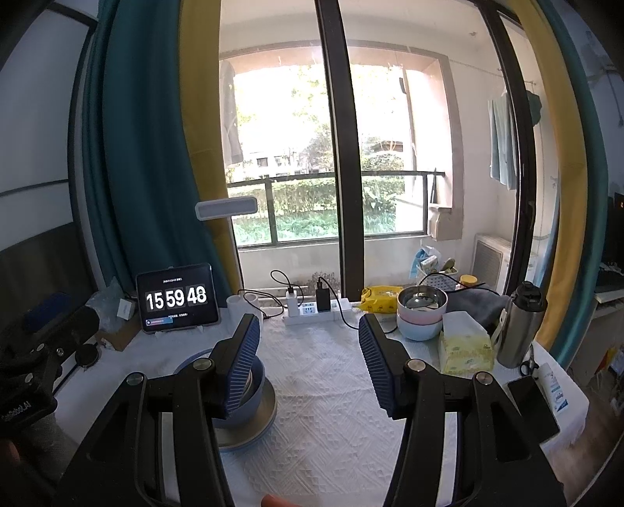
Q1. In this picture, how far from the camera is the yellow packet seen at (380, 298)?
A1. I'd say 60.1 cm.

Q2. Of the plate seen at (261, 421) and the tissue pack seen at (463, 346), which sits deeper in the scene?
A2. That's the tissue pack.

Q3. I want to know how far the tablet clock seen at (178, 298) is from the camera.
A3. The depth is 61.3 cm.

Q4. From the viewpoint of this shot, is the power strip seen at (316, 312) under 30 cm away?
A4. No

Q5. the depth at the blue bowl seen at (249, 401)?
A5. It's roughly 28.1 cm from the lens.

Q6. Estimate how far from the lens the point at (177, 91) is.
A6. 43.1 cm or so.

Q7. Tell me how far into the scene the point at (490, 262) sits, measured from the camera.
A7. About 185.2 cm.

